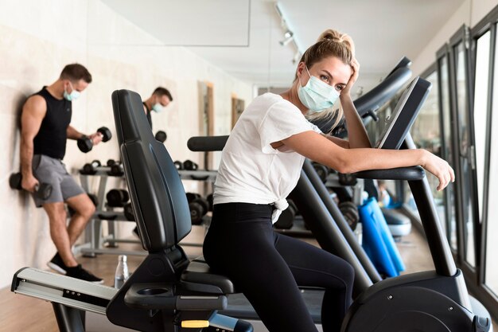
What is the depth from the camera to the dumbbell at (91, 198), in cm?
454.7
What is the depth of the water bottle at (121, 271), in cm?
255.5
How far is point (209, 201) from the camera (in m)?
4.758
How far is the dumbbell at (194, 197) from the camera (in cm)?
480.9
